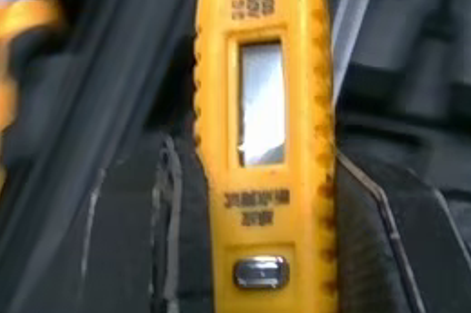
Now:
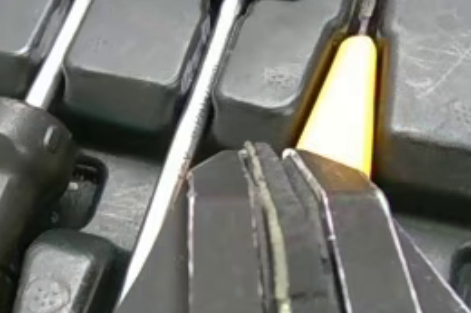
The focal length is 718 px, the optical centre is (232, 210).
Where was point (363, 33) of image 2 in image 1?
[443, 15]
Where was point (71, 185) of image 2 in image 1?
hidden
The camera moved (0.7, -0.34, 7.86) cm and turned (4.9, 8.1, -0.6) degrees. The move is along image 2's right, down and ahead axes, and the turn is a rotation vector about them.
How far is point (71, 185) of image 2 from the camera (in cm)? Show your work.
In image 1: hidden, so can't triangulate
Depth by eye ≈ 12.4 cm
